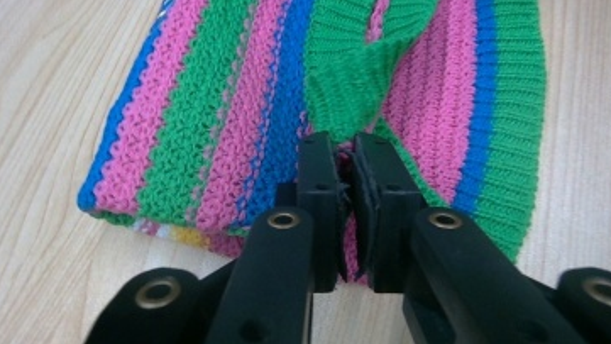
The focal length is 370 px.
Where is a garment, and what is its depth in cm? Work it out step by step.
Location: (293, 51)
Edge pixels: (113, 107), (541, 112)
Apparent size = √((541 - 113)² + (112 - 107)²) = 428 px
Physical size ≈ 13.7 cm
Distance from the camera = focal length · physical size / apparent size = 370 · 13.7 / 428 = 11.8 cm
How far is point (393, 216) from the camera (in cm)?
7.7
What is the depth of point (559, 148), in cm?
12.2
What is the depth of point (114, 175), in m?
0.104
